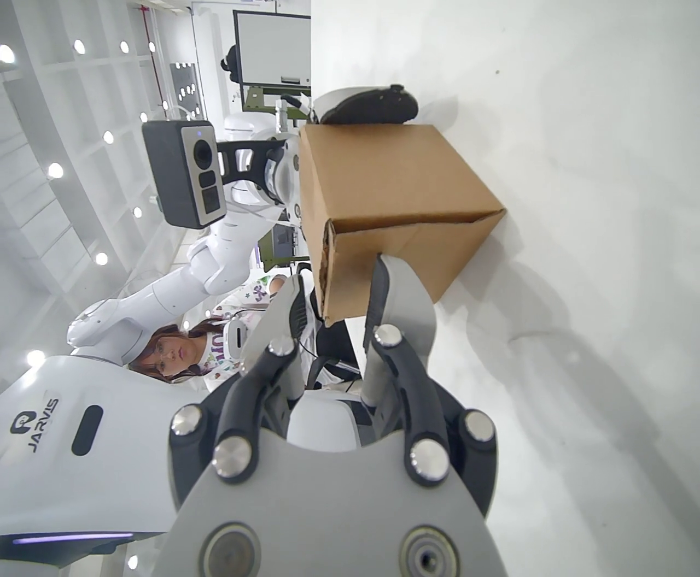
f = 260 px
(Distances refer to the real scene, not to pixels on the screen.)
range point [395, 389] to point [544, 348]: 7.0 centimeters
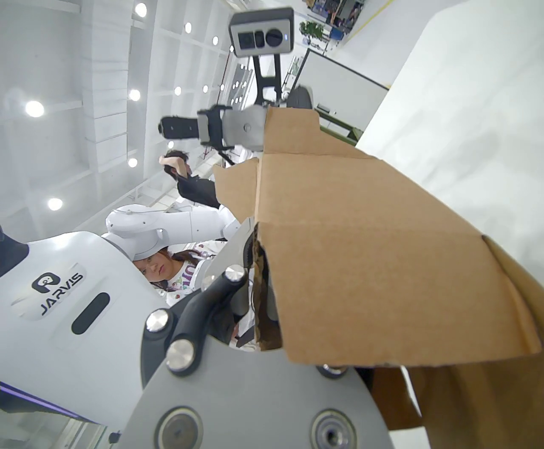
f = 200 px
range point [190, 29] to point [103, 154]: 326.6 centimeters
